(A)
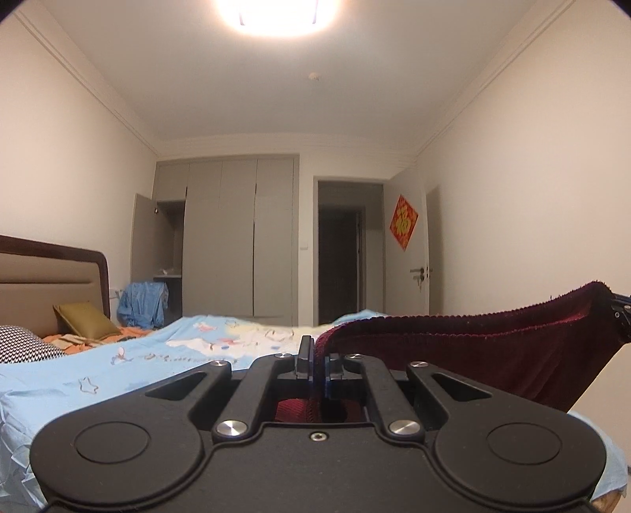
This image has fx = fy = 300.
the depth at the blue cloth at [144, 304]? ~2.53 meters.
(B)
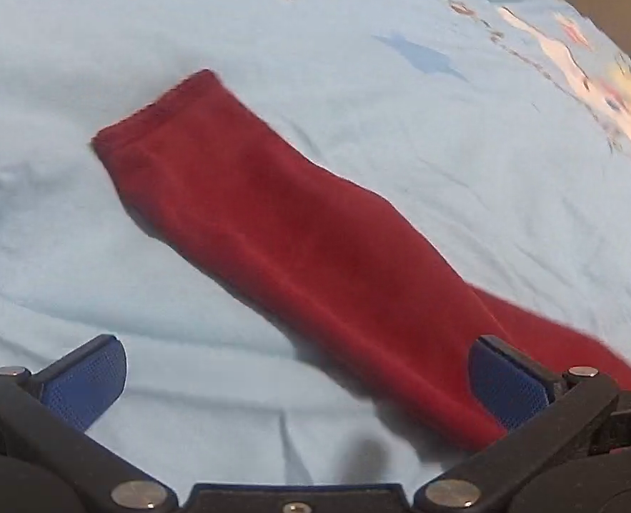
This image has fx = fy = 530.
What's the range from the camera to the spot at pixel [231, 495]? ~0.06 meters.
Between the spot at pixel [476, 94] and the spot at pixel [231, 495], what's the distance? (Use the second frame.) ~0.56 meters.
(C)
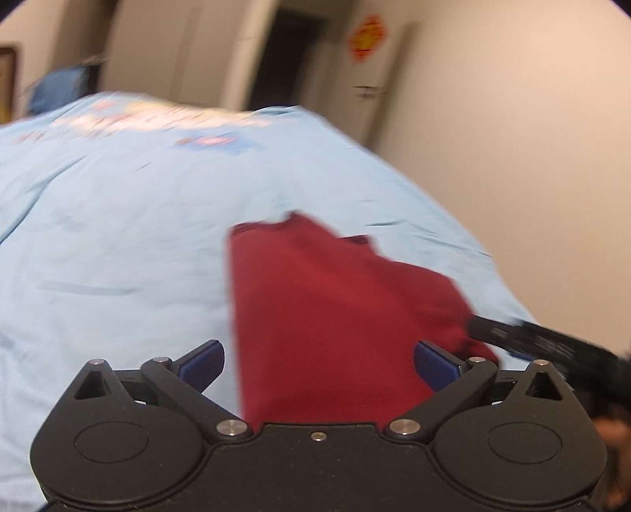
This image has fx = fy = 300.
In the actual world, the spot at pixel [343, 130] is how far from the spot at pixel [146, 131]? ~1.95 meters.
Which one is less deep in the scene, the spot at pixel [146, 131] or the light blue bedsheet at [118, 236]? The light blue bedsheet at [118, 236].
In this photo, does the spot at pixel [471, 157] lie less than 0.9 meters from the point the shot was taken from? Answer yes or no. No.
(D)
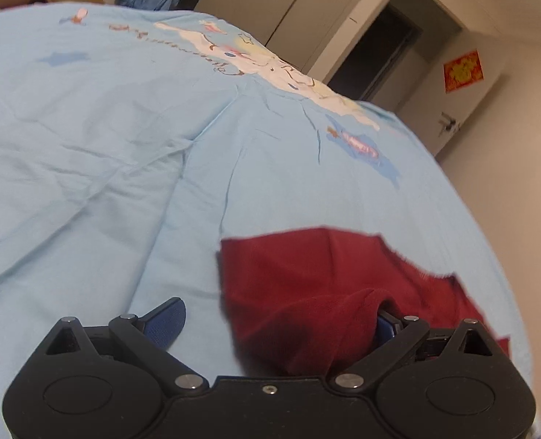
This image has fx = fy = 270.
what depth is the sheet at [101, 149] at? ~0.19 meters.
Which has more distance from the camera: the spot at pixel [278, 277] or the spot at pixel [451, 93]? The spot at pixel [451, 93].
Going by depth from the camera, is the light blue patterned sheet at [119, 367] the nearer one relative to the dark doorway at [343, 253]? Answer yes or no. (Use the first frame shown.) Yes.
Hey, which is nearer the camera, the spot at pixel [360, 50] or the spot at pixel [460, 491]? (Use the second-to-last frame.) The spot at pixel [460, 491].
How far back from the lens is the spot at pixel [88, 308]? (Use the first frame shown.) ~1.56 meters.
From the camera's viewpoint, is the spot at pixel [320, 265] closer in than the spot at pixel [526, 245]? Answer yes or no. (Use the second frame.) Yes.
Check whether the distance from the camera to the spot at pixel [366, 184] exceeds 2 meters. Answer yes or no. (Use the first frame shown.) Yes.
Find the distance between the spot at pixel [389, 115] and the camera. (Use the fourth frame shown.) ~1.35 meters.
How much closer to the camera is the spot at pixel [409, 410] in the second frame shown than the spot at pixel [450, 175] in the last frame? 1.85 meters.
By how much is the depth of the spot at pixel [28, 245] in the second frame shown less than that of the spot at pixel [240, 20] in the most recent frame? 1.89 meters.
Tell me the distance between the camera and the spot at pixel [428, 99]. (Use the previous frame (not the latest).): ~1.89 meters.
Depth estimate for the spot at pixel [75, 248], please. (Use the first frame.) ~1.60 meters.
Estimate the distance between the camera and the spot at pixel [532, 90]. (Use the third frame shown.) ~1.09 meters.
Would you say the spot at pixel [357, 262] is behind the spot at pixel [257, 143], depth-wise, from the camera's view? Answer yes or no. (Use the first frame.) Yes.
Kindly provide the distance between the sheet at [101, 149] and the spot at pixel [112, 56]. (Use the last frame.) ~0.33 meters.
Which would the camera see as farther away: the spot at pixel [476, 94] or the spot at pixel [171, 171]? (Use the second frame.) The spot at pixel [476, 94].
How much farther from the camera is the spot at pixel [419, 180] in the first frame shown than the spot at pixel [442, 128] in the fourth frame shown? 0.71 meters.
